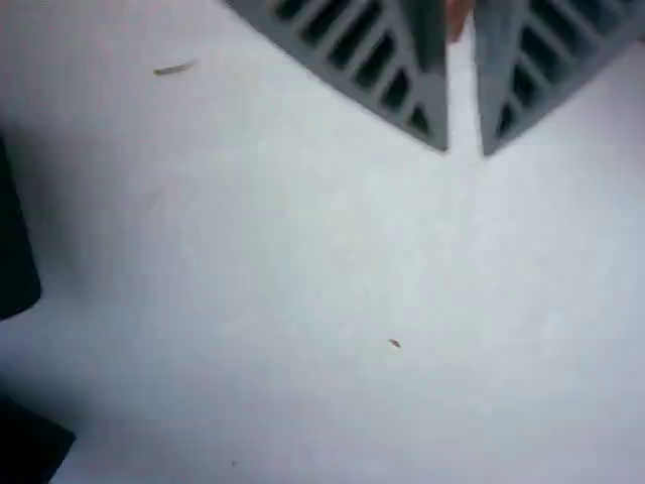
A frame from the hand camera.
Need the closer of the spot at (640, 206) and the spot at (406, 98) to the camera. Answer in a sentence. Of the spot at (640, 206) and the spot at (406, 98), the lower depth value goes to the spot at (406, 98).
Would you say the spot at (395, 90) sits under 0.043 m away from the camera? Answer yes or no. no
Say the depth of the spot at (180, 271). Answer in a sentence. Relative to the camera, the spot at (180, 271) sits at a depth of 0.214 m.
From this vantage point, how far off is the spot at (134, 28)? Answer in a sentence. The distance from the camera to the spot at (134, 28) is 0.225 m.
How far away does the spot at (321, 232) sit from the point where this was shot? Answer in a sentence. In camera coordinates, the spot at (321, 232) has a depth of 0.218 m.
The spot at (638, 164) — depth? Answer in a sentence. The distance from the camera to the spot at (638, 164) is 0.233 m.
